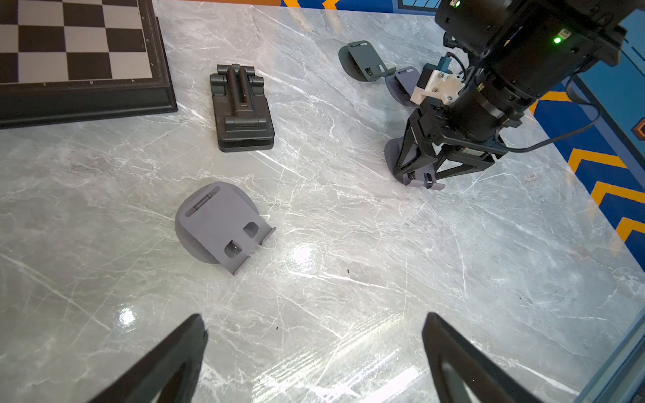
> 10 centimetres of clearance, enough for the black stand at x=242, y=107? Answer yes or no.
Yes.
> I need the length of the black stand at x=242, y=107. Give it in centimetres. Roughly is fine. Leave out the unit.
11
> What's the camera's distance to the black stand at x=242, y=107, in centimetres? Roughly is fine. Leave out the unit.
27
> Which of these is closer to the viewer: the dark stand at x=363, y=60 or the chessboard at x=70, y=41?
chessboard
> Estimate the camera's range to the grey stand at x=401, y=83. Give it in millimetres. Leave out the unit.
401
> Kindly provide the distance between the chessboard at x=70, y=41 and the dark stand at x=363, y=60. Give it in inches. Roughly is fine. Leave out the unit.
15
